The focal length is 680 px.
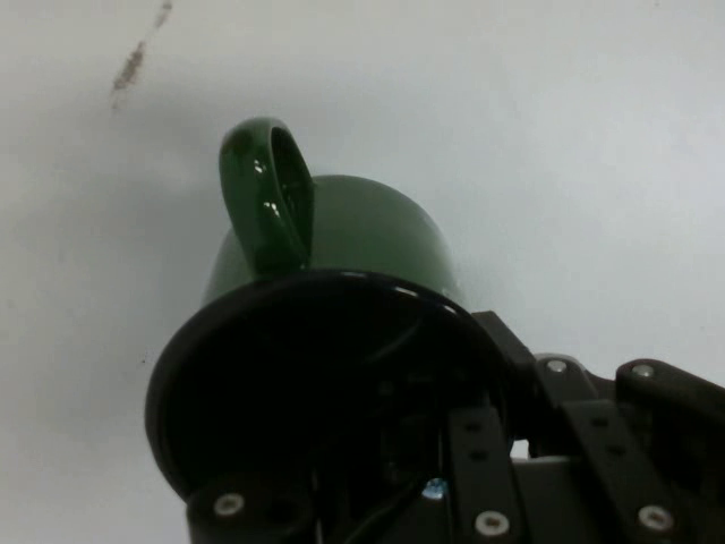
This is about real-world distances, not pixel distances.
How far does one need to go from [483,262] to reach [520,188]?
32 millimetres

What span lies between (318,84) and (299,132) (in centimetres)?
1.9

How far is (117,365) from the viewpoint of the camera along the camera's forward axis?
0.29 m

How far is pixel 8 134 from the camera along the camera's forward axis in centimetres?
27.1

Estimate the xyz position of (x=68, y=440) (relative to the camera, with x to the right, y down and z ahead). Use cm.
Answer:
(-12.5, 7.2, 29.3)

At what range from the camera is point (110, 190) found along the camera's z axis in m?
0.27

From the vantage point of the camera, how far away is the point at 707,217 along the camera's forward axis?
27.0 centimetres

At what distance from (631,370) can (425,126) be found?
14.5cm

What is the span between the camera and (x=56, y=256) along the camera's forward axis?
279 mm

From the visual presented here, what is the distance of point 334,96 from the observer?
0.870ft

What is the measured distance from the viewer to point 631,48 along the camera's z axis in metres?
0.26

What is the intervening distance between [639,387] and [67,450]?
9.55 inches

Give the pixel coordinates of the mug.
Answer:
[363, 232]

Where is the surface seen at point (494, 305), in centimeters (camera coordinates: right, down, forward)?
(5.3, 1.4, 27.8)

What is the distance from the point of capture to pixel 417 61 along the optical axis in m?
0.26
